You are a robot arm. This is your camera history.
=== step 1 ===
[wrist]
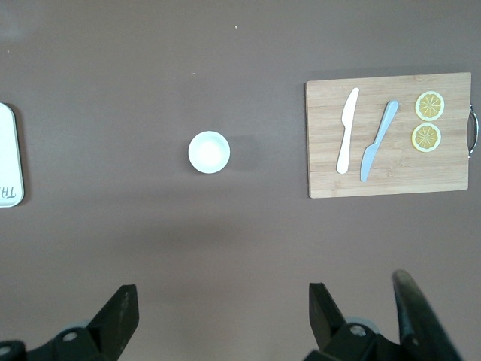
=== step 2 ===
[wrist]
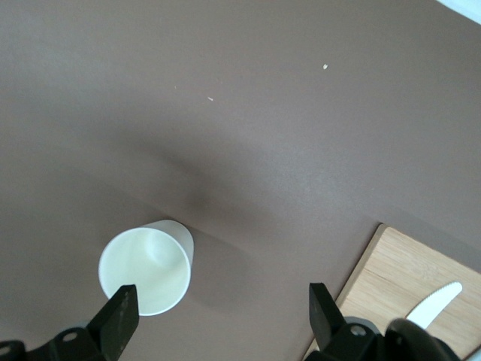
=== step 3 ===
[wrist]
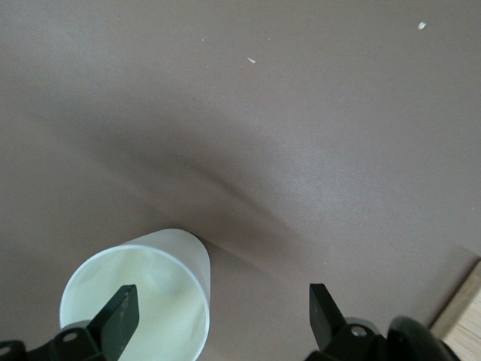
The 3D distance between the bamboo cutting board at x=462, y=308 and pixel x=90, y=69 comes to 32.0 centimeters.
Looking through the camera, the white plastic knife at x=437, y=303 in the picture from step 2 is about 30.2 centimeters away.
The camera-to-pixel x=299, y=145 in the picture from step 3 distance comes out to 21.3 centimeters.
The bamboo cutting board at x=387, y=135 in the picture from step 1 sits 58.9 centimeters from the camera.
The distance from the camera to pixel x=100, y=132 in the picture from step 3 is 21.6 centimeters.
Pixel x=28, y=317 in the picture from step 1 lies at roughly 65.2 centimeters from the camera.
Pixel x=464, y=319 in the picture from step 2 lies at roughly 30.5 centimeters from the camera.
